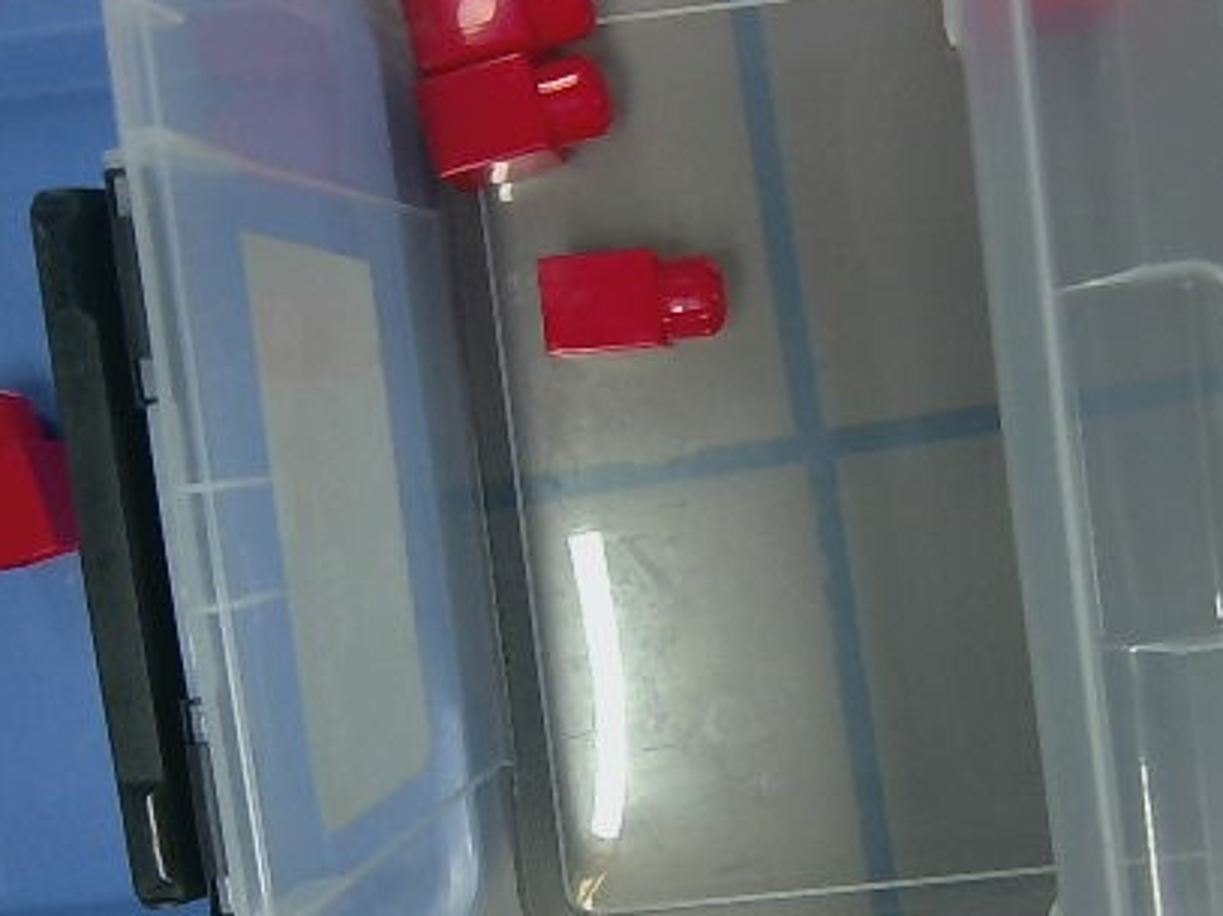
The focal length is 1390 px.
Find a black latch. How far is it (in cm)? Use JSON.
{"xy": [109, 566], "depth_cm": 33.4}
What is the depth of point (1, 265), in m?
0.475
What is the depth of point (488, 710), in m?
0.472
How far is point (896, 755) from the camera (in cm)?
48.1
